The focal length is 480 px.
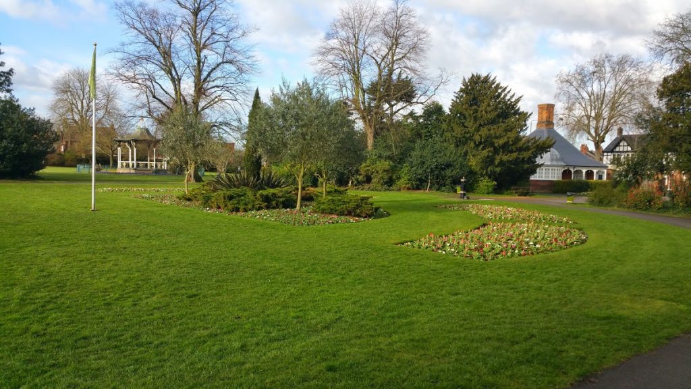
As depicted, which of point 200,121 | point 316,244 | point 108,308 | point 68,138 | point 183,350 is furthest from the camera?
point 68,138

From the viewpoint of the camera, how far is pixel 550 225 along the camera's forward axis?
604 inches

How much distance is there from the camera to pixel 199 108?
41562 mm

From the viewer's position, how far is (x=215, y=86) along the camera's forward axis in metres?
41.3

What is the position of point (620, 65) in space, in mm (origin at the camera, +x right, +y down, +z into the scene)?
(30479, -14323, 53031)

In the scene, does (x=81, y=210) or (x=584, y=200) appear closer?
(x=81, y=210)

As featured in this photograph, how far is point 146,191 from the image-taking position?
27.8 m

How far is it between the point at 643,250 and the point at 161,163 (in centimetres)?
7245

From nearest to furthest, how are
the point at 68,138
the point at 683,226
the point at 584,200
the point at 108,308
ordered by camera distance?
the point at 108,308, the point at 683,226, the point at 584,200, the point at 68,138

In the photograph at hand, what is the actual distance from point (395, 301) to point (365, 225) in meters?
8.31

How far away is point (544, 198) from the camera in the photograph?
1286 inches

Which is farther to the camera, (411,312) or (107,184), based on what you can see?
(107,184)

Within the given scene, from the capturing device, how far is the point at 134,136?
6469 centimetres

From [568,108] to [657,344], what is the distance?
57.5m

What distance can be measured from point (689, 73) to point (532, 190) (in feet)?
82.9

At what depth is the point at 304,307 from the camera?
622 centimetres

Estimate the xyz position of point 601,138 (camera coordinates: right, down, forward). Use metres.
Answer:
(29.41, -6.47, 54.94)

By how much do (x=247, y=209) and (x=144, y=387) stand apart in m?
14.2

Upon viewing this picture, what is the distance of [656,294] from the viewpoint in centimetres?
720

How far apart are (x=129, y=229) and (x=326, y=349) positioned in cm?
929

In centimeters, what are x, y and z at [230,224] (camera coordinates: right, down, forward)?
(-344, 90, 1430)

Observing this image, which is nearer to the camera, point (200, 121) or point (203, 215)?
point (203, 215)

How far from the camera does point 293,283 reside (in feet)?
24.5
